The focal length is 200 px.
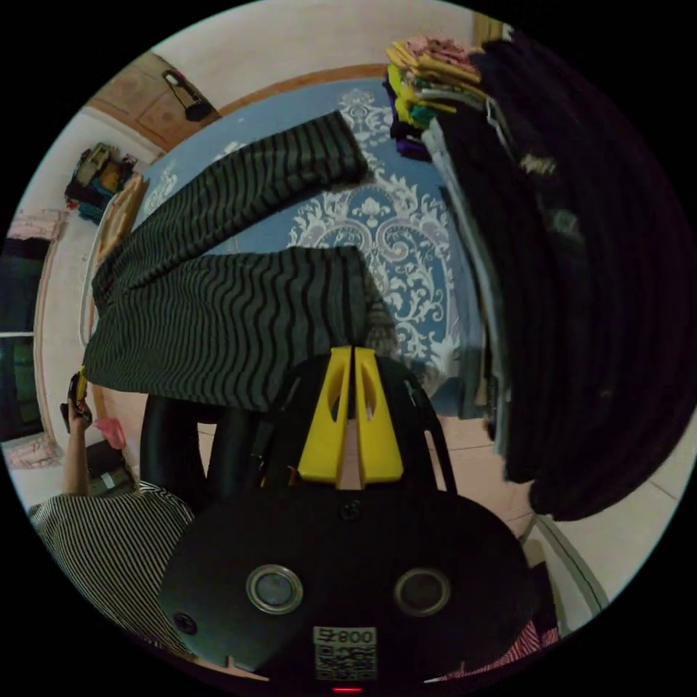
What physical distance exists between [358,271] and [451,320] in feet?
0.547

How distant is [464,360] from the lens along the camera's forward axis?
0.271 metres

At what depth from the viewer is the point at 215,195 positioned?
13.45 inches

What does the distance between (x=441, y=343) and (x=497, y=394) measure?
13.1cm

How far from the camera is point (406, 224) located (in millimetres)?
303

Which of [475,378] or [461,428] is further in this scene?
[461,428]

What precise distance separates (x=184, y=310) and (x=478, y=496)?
1487 mm

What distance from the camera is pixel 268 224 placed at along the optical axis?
1.121 ft

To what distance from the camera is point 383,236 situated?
0.311 metres

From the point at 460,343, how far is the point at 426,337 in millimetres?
56

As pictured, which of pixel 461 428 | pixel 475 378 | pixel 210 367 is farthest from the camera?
pixel 461 428

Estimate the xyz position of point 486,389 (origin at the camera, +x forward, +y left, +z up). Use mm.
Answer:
(232, -178, -45)

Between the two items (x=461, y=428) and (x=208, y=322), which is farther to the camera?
(x=461, y=428)

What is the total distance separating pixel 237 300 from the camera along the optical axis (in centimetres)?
33.3

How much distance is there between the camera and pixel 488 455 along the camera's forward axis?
32.67 inches

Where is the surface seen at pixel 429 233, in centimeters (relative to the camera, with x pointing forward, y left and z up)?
(29.9, -13.4, 20.9)

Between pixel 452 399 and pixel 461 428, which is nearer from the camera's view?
pixel 452 399

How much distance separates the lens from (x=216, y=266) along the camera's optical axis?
344mm

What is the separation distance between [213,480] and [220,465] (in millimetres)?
49

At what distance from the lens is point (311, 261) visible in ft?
1.032

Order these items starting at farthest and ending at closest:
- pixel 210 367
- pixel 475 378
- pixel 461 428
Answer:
pixel 461 428 > pixel 210 367 > pixel 475 378

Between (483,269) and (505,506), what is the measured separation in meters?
1.439

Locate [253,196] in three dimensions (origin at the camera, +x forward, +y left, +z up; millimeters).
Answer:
(323, 208, 336)
